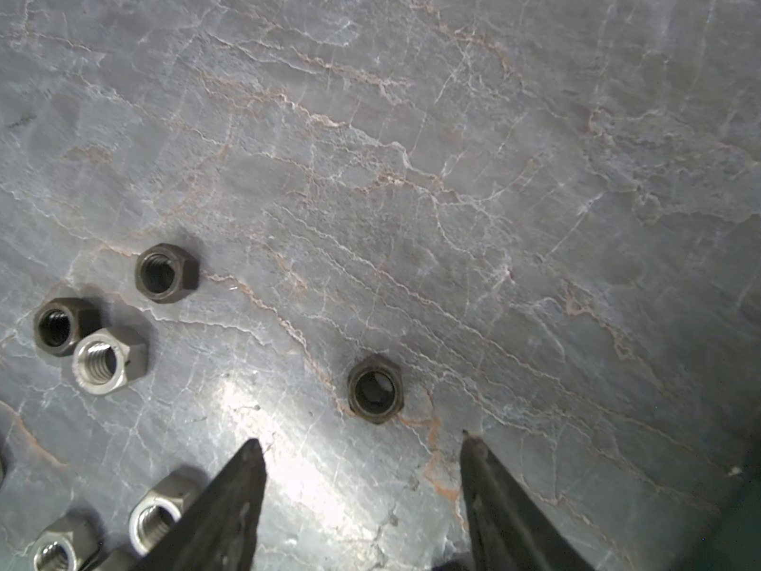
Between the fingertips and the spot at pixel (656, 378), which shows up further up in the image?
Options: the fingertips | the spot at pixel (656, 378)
the spot at pixel (656, 378)
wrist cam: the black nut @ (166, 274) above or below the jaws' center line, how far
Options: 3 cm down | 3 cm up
3 cm up
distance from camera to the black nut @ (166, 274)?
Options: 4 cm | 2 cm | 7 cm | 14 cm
14 cm
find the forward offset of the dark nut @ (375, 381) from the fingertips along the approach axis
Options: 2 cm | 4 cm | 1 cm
4 cm
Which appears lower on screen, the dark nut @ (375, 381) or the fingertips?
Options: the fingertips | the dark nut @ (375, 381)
the fingertips
